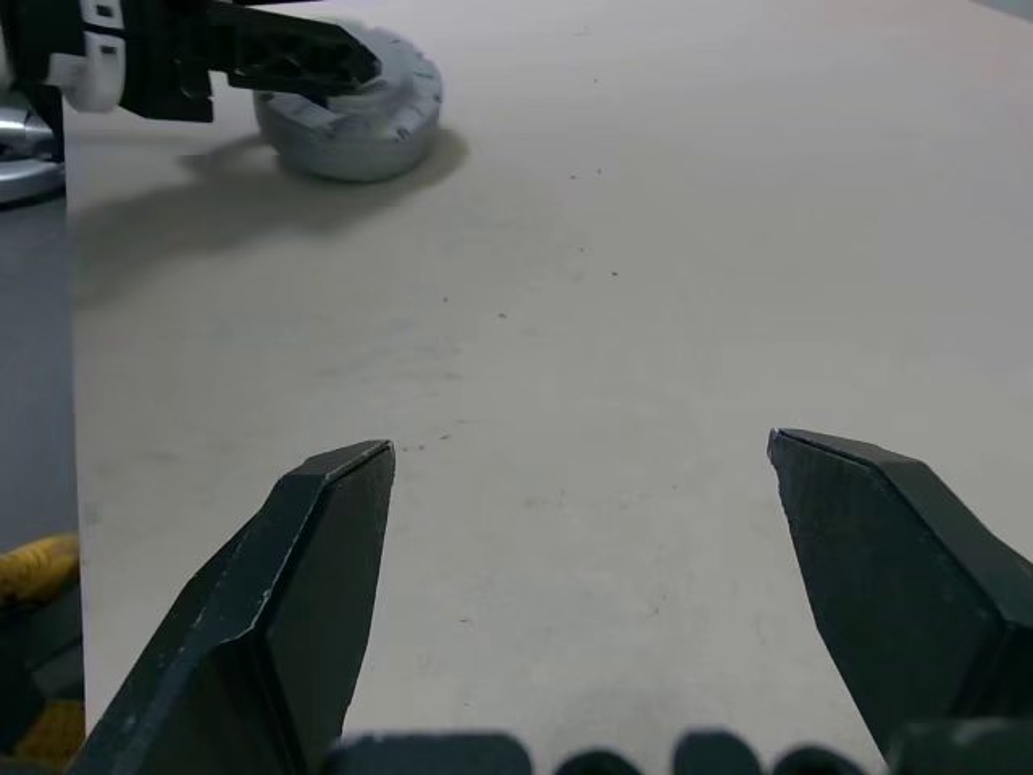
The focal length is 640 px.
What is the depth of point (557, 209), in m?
0.30
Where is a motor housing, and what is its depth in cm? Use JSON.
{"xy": [351, 117], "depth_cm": 28.9}
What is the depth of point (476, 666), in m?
0.16
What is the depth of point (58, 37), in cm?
22.8
